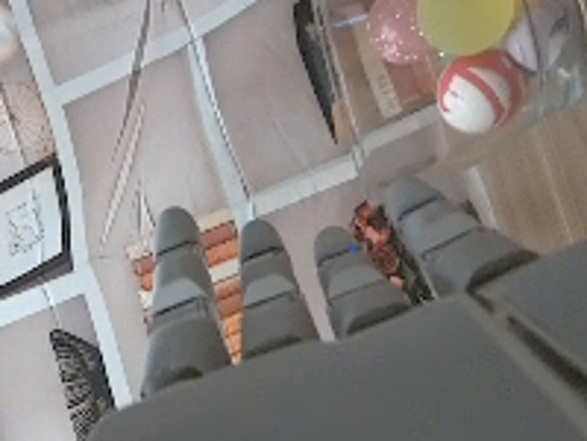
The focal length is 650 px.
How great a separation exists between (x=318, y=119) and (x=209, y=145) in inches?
3.87

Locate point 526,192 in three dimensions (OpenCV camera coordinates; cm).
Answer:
(14.4, -1.8, 45.7)

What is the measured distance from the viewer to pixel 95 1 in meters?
0.606

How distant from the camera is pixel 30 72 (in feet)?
1.987

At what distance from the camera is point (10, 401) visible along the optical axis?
59.4cm

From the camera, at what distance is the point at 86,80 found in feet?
2.005

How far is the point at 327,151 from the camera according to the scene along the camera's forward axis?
0.584 m

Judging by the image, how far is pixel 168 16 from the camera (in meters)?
0.609

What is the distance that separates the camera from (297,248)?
583 mm

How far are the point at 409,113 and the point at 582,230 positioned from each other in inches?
6.16

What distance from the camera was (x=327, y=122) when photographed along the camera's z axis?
1.920 feet

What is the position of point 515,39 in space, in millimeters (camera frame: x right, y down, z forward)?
(79, -62, 258)

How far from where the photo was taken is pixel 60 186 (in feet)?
1.993

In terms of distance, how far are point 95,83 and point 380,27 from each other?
0.416 m

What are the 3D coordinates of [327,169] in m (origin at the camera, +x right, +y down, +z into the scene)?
(0.024, -0.042, 0.584)
